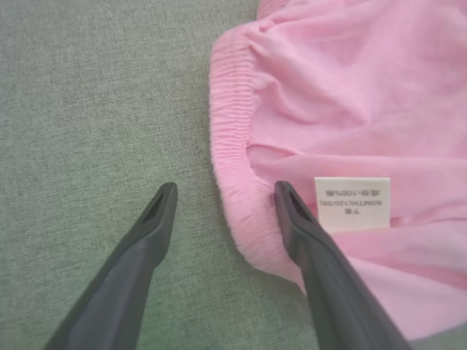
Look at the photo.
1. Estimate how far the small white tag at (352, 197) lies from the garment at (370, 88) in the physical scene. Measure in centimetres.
~6.5cm
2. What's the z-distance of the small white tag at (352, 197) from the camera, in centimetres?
~9.5cm
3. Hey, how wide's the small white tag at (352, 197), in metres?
~0.027m
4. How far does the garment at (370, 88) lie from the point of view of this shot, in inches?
~4.9in
